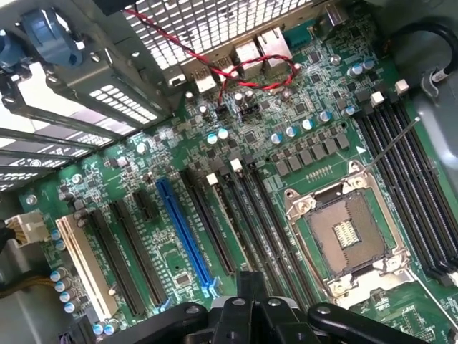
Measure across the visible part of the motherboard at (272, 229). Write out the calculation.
Real size ~ 30.9 cm
Edge pixels: (87, 316), (435, 154)
Size in the image = sqrt((435 - 87)**2 + (316 - 154)**2) = 384 px
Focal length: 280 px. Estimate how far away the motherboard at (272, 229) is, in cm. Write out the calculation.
Distance = focal length * real size / size in the image = 280 * 30.9 / 384 = 22.5 cm
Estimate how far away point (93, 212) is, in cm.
21.8
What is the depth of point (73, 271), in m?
0.23
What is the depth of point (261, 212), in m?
0.22
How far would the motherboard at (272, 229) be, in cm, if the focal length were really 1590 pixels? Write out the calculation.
Distance = focal length * real size / size in the image = 1590 * 30.9 / 384 = 127.9 cm
